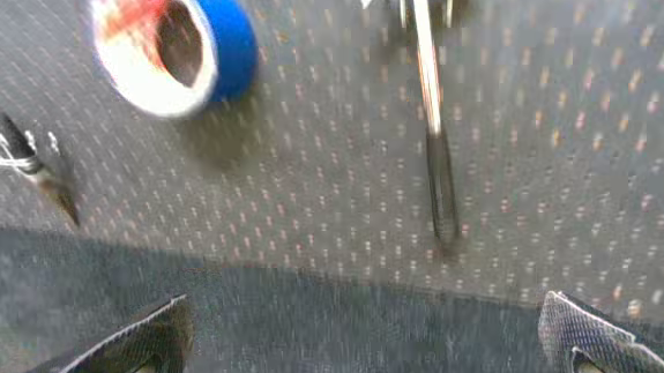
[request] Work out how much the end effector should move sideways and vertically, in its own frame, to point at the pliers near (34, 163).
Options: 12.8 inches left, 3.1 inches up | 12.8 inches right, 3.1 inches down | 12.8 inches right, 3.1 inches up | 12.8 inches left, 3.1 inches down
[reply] 12.8 inches left, 3.1 inches down
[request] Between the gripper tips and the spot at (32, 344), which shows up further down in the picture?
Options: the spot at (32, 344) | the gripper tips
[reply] the spot at (32, 344)
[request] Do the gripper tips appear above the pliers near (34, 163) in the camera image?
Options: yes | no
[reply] no
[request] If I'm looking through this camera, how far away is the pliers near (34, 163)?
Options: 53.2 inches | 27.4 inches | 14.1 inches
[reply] 14.1 inches
